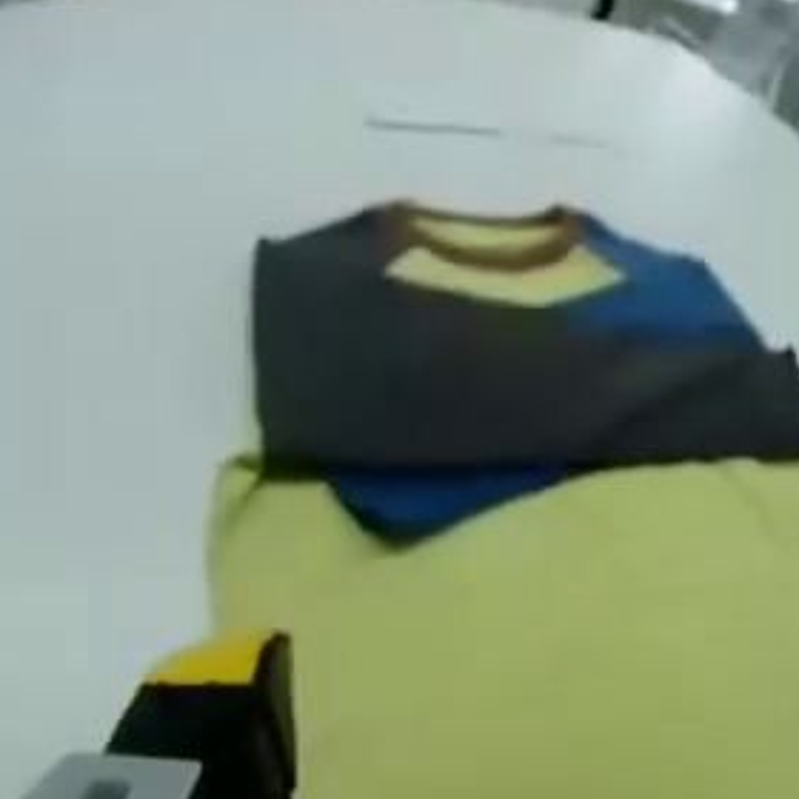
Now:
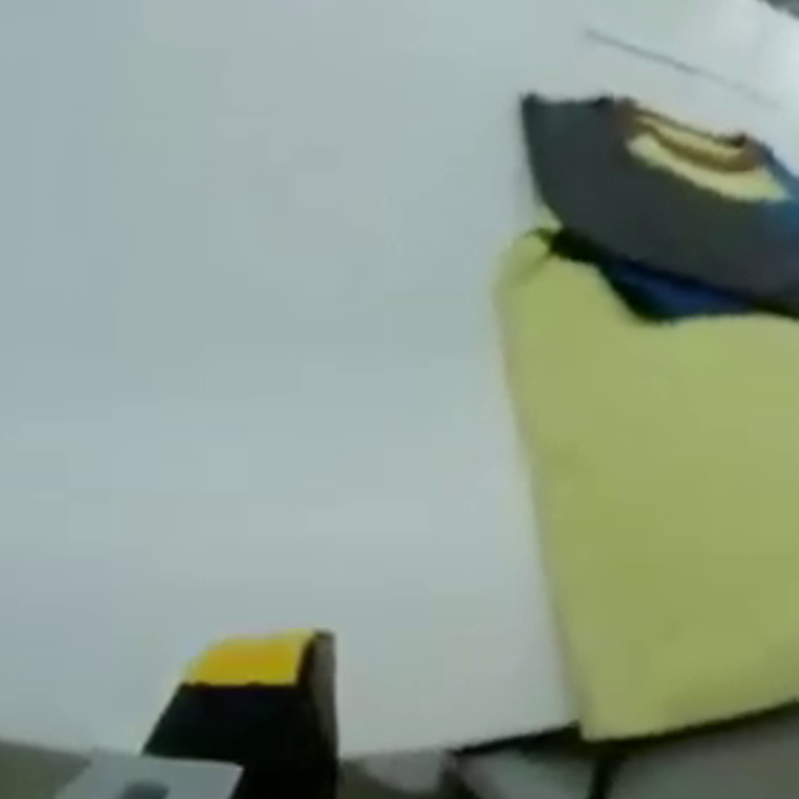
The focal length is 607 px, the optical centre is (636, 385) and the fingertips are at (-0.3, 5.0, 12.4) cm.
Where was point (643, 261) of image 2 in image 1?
[390, 458]
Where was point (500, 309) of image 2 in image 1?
[209, 566]
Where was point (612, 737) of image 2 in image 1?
out of view
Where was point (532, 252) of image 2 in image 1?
[236, 488]
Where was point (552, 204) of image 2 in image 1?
[262, 412]
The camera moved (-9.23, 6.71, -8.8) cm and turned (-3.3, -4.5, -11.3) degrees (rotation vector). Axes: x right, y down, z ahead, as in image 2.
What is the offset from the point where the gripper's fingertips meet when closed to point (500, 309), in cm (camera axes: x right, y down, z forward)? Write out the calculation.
Same point in image 1: (209, 566)
Lens distortion: too large to triangulate
Depth by eye: about 27.7 cm
Right of the camera: about -6.4 cm
Down from the camera: about -3.5 cm
From the fingertips = (right, down, depth) - fingertips = (-6.4, -3.5, 27.7) - (-0.3, 5.0, 12.4) = (-6.1, -8.5, 15.3) cm
Would the fingertips close on that exact spot? no
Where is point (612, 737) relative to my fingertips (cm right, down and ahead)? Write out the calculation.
Same point in image 1: out of view, so can't triangulate
Depth by eye: about 18.1 cm
Right of the camera: about -0.8 cm
Down from the camera: about 12.0 cm
From the fingertips = (right, down, depth) - fingertips = (-0.8, 12.0, 18.1) - (-0.3, 5.0, 12.4) = (-0.5, 7.0, 5.7) cm
Would the fingertips close on that exact spot? no
